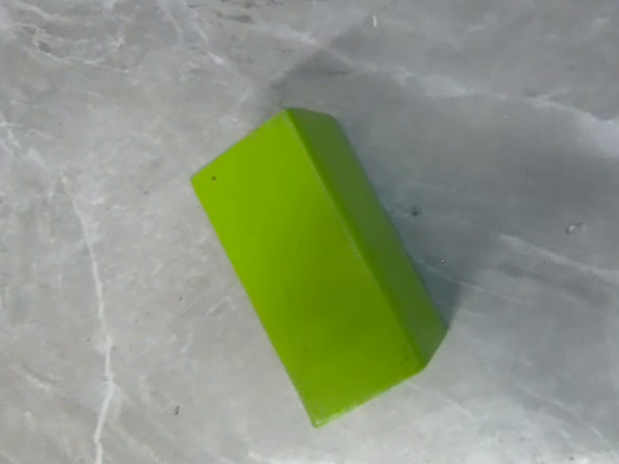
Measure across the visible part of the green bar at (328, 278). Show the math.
Physical size ≈ 6.0 cm
Edges: (253, 132), (386, 389)
Size in pixels = √((386 - 253)² + (389 - 132)²) = 289 px
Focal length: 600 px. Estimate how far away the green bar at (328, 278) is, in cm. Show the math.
Distance = focal length × physical size / size in pixels = 600 × 6.0 / 289 = 12.5 cm
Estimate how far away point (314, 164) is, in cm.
13.0
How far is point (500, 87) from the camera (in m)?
0.146
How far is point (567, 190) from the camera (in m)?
0.143
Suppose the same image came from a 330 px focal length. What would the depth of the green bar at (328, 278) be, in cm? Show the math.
Distance = focal length × physical size / size in pixels = 330 × 6.0 / 289 = 6.9 cm
